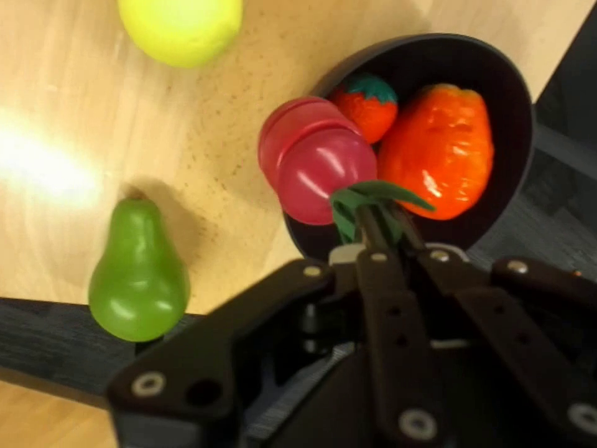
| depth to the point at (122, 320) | 11.4 in |
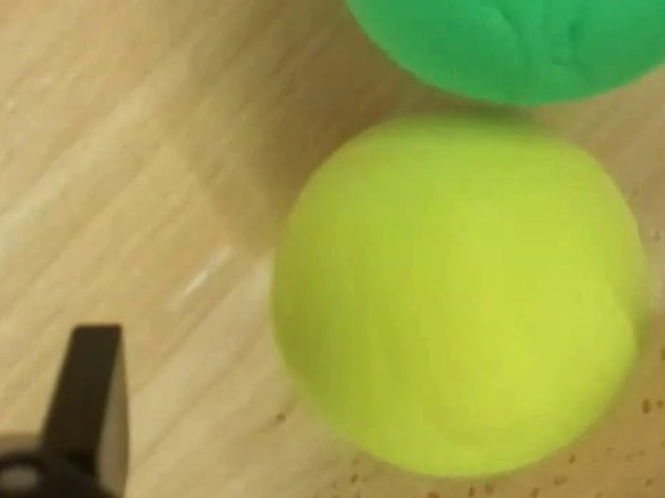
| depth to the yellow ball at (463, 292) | 5.7 in |
